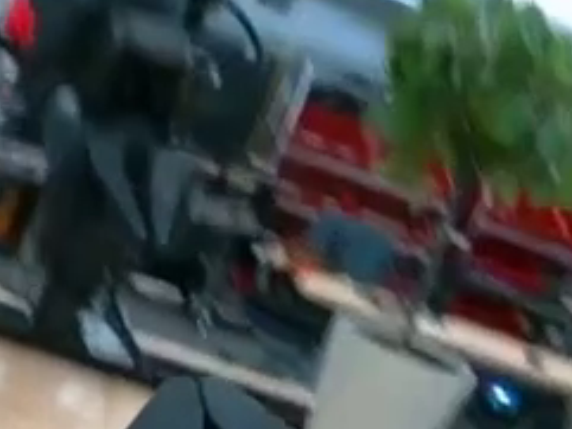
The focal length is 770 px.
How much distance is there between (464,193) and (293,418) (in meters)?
0.278

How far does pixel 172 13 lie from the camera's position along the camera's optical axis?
44.2cm

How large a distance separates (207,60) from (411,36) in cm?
33.3

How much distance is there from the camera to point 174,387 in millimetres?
101

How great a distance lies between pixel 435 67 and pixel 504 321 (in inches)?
131.38

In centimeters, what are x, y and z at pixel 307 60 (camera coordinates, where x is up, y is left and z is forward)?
(87.0, -8.9, 457.5)

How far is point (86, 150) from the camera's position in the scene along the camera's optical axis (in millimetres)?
374

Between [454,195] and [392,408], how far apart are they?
204mm

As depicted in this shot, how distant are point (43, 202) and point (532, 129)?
1.443 feet

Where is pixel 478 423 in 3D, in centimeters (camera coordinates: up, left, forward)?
(-108.4, -95.8, 417.2)

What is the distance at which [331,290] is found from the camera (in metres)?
2.750

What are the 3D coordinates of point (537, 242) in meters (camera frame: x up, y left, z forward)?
(-0.157, -1.223, 4.217)

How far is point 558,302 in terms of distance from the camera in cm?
387.6

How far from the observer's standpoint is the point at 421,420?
0.703m

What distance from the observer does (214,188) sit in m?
0.434

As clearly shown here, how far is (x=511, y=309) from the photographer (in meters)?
3.869

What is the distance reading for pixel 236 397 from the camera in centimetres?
9.8
